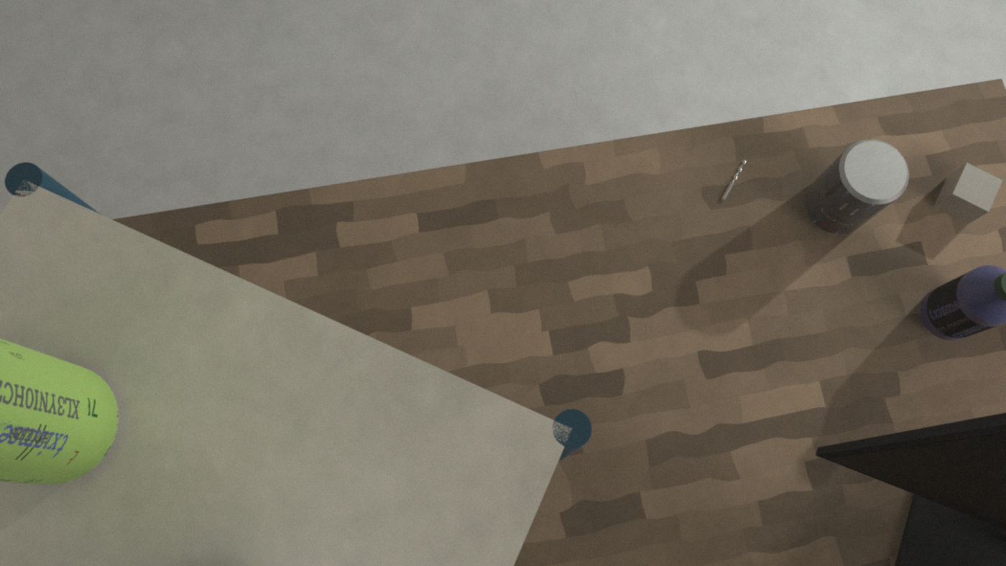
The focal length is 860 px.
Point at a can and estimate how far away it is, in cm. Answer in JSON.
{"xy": [856, 187], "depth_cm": 89.7}
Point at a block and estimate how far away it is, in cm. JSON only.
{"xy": [968, 193], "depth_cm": 96.8}
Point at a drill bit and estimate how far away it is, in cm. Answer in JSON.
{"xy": [733, 182], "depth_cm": 100.9}
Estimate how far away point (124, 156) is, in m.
1.85
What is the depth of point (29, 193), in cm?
41.5
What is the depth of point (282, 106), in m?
1.88
